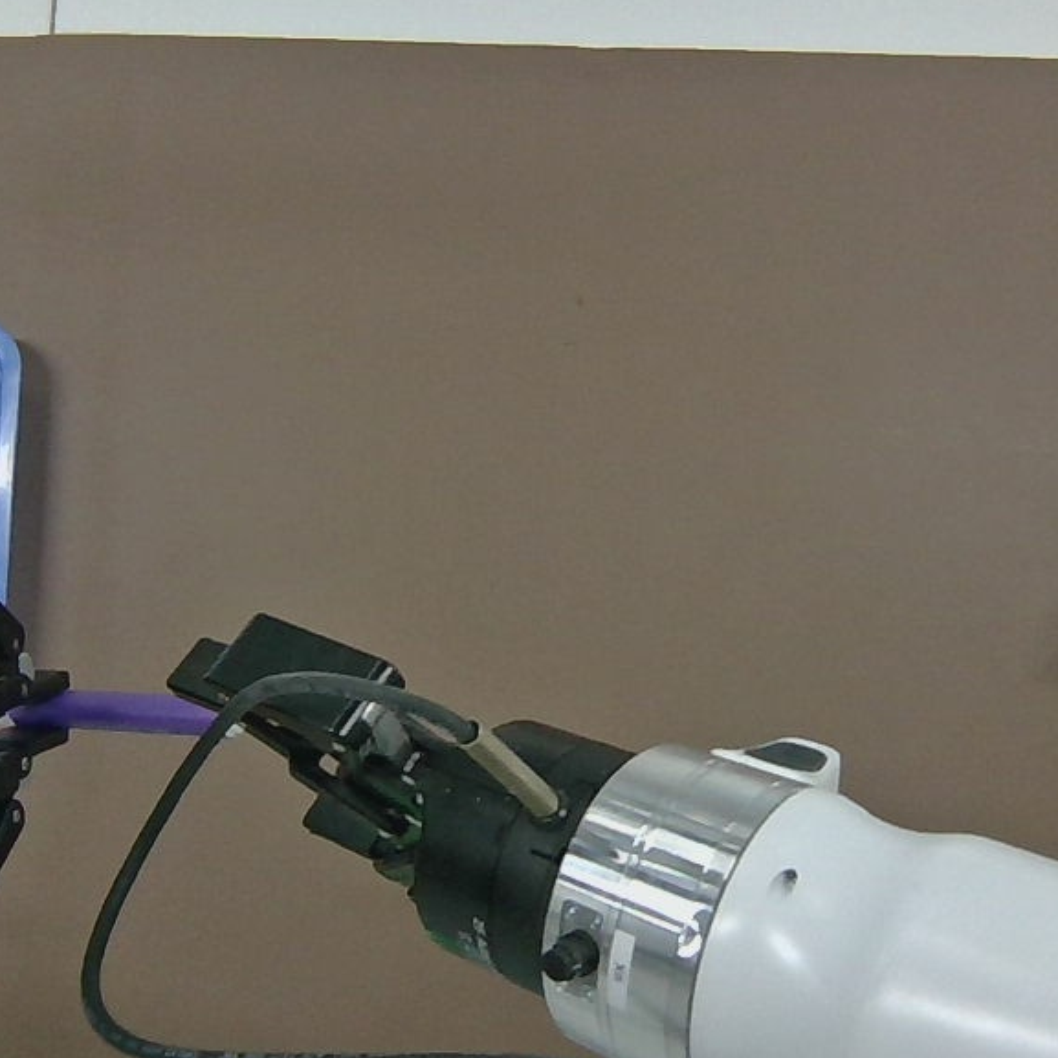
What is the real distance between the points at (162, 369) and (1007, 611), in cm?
62.2
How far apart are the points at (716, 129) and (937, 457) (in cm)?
29.2
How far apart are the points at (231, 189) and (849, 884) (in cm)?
77.3
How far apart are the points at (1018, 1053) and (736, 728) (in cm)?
59.6
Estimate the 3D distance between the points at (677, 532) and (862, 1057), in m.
0.612
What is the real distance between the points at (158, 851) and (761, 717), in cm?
41.7
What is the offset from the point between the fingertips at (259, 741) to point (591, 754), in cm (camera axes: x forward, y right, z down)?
-10.1, 12.3, -1.3
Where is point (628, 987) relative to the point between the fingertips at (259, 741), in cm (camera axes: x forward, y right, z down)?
-15.0, 13.2, 3.8
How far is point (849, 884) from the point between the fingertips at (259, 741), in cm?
24.9
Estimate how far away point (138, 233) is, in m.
0.905
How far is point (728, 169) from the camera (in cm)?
92.7
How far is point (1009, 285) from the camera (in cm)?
92.0
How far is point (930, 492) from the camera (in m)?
0.891
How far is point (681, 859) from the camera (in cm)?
32.2
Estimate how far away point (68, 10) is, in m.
0.930
